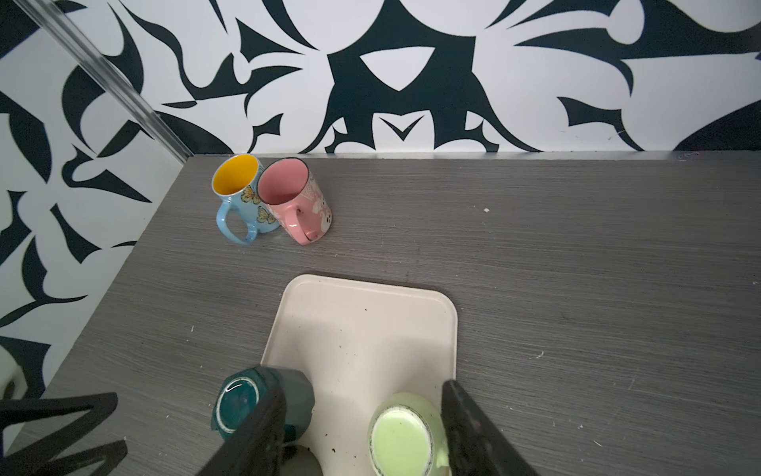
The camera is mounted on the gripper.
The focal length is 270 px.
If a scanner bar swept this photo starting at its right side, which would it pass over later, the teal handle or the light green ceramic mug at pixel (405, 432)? the teal handle
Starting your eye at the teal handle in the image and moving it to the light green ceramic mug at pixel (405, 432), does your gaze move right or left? right
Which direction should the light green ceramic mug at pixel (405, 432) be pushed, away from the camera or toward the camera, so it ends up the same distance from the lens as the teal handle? away from the camera
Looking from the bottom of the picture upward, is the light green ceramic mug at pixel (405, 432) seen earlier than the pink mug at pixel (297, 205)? yes
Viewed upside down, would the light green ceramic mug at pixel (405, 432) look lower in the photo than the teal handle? no
